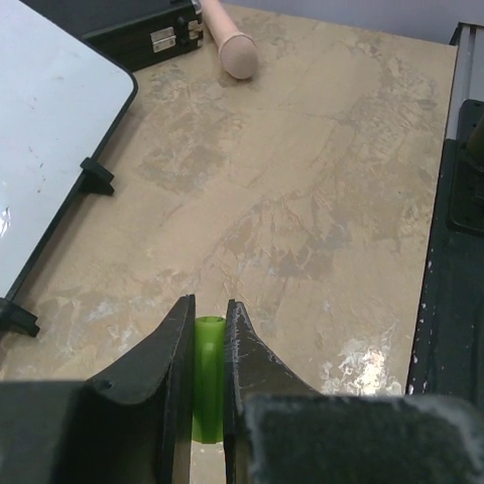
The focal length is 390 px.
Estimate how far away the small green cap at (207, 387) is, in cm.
12.3
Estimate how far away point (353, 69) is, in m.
0.516
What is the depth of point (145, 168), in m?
0.412
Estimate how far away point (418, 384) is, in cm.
28.1
